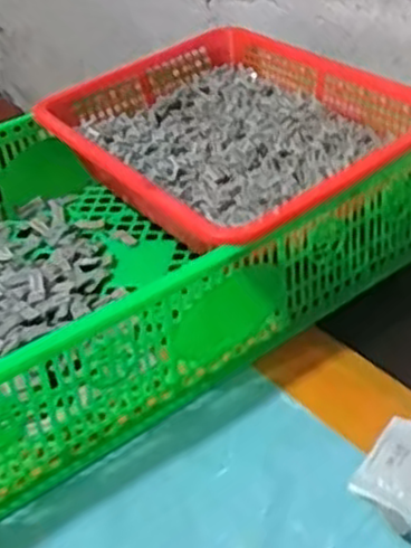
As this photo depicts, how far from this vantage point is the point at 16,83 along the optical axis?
1.48m

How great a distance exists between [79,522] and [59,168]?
13.56 inches

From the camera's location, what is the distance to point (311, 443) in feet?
1.66

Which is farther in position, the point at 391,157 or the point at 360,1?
the point at 360,1

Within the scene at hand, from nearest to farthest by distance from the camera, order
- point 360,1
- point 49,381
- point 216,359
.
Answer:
point 49,381, point 216,359, point 360,1

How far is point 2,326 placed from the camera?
584 mm

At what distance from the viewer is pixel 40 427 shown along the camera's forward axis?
50.1cm

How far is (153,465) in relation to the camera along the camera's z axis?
51.3 cm

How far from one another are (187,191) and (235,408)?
0.656 feet

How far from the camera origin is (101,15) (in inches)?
46.21

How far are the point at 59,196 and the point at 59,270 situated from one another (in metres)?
0.13

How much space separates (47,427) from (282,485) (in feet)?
0.46

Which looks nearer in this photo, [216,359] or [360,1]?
[216,359]

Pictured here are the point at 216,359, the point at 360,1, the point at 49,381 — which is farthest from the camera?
the point at 360,1

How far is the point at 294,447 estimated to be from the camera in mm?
507

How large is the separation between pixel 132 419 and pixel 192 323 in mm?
70

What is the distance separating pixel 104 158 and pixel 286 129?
0.557 ft

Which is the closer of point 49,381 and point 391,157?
point 49,381

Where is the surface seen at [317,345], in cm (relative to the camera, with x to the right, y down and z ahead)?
(7.7, 4.7, 57.3)

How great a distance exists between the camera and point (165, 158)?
70.5 centimetres

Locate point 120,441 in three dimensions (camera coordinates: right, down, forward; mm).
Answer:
(-52, 101, 535)

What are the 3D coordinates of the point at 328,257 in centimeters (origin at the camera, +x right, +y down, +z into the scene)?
(8.8, -1.2, 58.7)

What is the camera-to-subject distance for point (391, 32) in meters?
0.73
